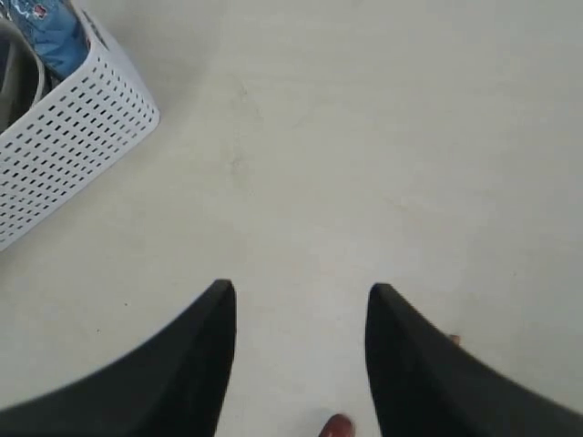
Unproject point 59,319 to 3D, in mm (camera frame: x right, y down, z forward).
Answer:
(-175, 90, 343)

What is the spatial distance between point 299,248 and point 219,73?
0.555 feet

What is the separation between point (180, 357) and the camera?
3.03 inches

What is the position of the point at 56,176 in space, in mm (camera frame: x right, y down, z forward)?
(-181, -19, 351)

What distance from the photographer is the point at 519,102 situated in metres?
0.28

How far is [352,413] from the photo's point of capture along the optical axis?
253mm

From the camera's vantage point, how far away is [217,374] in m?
0.10

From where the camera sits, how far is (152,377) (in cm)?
7.0

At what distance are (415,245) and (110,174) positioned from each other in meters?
0.25

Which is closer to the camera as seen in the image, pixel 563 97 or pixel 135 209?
pixel 563 97

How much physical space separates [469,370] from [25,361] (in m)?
0.36

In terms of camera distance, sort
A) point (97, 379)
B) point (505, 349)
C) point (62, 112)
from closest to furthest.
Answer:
1. point (97, 379)
2. point (505, 349)
3. point (62, 112)

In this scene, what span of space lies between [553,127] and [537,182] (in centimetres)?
3.7

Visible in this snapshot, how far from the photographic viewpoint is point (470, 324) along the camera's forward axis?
248 mm

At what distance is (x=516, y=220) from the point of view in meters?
0.26

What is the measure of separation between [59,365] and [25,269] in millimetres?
91

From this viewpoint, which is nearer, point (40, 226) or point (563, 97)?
point (563, 97)

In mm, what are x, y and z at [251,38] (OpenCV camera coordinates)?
(-32, -134, 373)

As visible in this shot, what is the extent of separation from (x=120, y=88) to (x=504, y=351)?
0.30 m

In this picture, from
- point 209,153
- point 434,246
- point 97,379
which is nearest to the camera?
point 97,379

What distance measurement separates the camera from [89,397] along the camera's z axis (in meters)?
0.06

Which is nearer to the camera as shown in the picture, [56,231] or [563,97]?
[563,97]

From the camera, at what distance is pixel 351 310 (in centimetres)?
27.2
